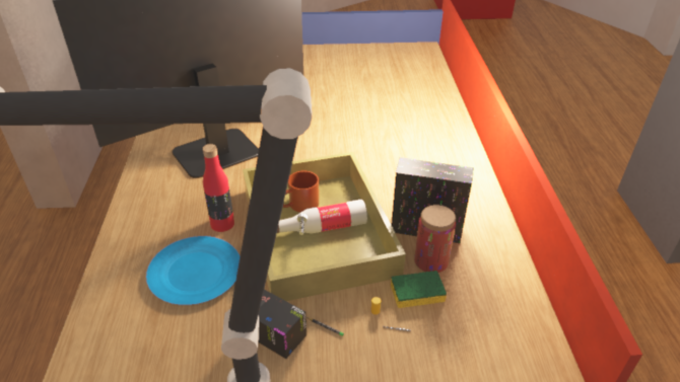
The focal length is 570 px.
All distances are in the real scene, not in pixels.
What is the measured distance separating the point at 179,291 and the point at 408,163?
589mm

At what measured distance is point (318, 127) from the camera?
1.777 meters

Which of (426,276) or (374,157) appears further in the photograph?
(374,157)

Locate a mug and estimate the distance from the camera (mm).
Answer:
(302, 196), 1424 mm

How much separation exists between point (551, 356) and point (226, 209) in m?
0.786

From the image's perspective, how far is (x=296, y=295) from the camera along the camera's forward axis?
1235 mm

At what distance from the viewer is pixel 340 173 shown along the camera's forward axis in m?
1.567

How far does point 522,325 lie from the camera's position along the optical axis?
1191mm

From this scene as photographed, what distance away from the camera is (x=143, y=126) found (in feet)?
4.858

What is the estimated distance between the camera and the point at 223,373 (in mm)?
1097

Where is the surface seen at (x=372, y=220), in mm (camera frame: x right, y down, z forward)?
(82, 73, 1423)

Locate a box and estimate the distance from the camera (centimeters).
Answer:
(280, 324), 109.4 centimeters

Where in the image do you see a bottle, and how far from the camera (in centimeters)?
(216, 192), 132.6 centimeters

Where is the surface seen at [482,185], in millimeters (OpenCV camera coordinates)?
(387, -14, 1555)

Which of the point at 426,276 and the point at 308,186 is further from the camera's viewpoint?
the point at 308,186

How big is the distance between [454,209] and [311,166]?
1.351ft

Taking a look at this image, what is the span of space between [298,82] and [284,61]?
979 mm

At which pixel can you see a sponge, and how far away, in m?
(418, 289), 1.229 m

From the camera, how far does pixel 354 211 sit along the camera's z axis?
4.541 feet

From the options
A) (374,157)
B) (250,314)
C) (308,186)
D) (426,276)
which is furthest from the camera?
(374,157)

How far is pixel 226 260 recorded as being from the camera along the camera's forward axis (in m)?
1.317
